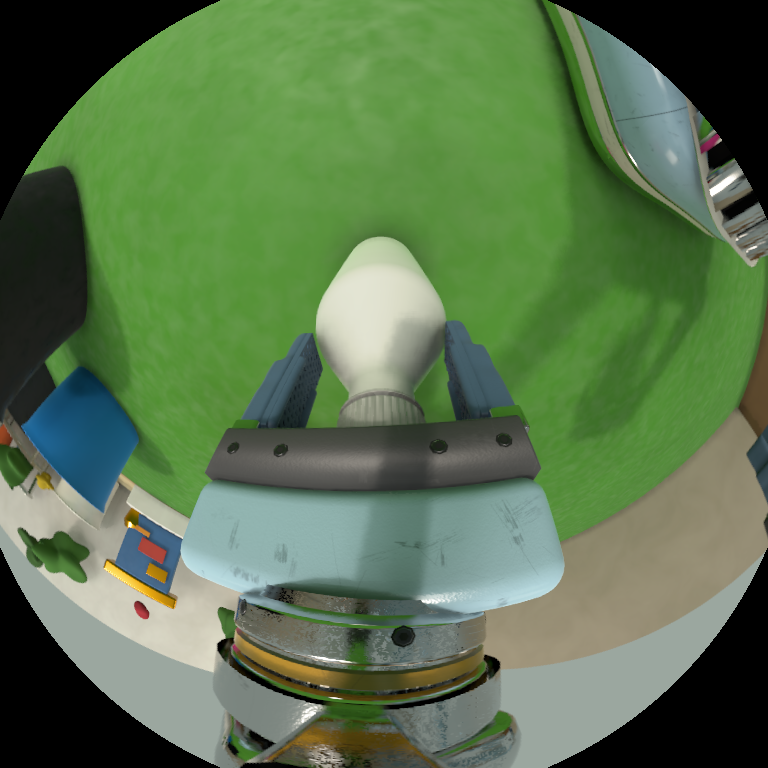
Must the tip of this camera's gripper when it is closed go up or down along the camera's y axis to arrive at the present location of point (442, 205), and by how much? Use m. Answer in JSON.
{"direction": "up", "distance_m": 0.191}

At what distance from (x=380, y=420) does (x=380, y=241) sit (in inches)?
8.39

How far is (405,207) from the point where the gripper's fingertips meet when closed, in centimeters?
21.3

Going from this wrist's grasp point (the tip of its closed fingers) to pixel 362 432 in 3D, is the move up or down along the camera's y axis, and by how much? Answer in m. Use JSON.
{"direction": "down", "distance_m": 0.037}

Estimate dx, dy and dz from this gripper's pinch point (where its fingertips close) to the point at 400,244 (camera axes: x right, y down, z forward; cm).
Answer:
(2.0, -12.9, 9.4)

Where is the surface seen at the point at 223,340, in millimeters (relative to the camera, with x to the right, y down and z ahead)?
(-280, -76, 373)

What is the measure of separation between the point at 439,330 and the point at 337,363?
0.200 feet

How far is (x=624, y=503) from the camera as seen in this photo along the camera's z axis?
3.131 feet

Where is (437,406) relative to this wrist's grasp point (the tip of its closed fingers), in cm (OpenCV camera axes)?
(9.9, 6.4, 29.5)

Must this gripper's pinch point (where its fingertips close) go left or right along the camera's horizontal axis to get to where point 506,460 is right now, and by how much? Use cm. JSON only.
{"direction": "right", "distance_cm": 3.3}

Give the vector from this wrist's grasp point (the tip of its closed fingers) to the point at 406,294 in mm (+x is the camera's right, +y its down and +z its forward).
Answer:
(14, -23, -26)

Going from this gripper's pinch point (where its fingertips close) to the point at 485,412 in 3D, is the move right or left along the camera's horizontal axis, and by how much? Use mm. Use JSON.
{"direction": "right", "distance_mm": 38}

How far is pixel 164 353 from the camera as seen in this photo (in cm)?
39.2

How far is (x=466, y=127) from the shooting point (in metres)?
0.173

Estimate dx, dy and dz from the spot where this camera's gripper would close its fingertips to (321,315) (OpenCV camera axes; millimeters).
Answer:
(-34, -17, -10)

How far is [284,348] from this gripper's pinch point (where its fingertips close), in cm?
28.1

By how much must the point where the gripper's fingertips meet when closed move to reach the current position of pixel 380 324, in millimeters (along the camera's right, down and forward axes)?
(1, -4, -36)

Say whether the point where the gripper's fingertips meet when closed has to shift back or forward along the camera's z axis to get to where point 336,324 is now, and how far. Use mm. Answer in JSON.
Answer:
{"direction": "back", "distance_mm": 25}

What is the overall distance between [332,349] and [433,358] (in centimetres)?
5.6

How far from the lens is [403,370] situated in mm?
109
